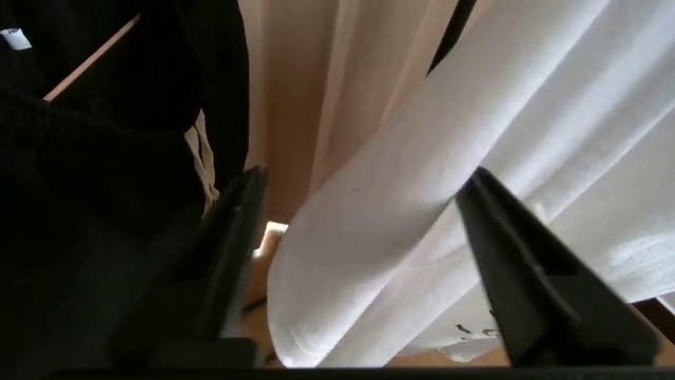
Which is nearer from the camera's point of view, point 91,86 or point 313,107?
point 91,86

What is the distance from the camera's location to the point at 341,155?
988mm

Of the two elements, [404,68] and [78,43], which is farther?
[404,68]

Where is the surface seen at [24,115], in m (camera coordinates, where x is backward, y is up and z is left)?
(-0.160, 0.036, 0.148)

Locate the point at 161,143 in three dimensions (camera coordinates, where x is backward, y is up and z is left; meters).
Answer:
(-0.235, 0.033, 0.120)

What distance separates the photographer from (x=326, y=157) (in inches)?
38.23

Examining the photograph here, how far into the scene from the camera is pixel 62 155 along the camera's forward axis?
190 mm

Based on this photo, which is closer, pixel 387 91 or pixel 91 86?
pixel 91 86

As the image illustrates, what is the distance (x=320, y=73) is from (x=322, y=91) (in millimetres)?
52

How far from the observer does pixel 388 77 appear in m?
0.804

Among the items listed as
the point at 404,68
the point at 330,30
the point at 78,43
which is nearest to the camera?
the point at 78,43

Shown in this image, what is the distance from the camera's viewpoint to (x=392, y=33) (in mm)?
689

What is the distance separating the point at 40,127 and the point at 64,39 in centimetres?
9.5

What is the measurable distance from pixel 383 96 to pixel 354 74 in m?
0.140

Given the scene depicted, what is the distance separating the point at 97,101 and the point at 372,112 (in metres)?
0.714

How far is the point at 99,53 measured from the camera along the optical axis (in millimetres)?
244

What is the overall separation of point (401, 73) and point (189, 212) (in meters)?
0.656

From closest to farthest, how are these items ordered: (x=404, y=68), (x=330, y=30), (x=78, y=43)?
1. (x=78, y=43)
2. (x=330, y=30)
3. (x=404, y=68)

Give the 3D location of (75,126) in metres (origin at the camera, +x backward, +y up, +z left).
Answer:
(-0.178, 0.034, 0.137)

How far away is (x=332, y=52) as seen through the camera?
656 mm

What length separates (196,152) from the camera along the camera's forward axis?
28.5 cm

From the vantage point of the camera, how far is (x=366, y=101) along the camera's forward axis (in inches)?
33.30

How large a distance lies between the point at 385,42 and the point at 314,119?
23.1 cm
